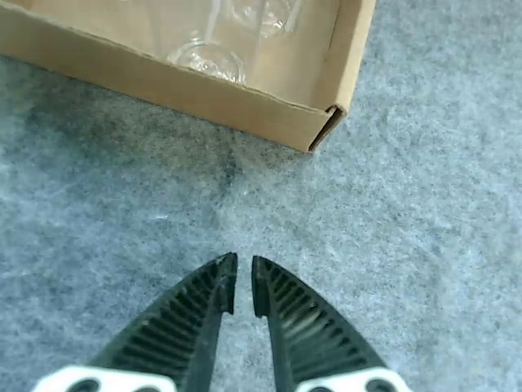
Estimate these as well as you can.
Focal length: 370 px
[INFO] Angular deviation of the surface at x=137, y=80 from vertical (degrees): 6
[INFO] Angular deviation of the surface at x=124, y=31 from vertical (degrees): 89
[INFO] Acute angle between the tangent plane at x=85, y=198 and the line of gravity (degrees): 90
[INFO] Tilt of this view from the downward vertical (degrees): 19
